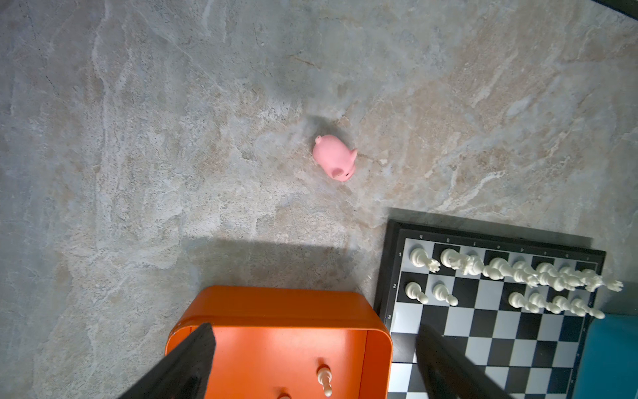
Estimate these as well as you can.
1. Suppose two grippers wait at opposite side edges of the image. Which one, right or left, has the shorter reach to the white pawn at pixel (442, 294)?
Right.
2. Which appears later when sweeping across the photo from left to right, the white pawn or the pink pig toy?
The white pawn.
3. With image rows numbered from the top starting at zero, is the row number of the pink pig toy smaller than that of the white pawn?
Yes.
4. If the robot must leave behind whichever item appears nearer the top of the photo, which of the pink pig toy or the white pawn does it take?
The white pawn.
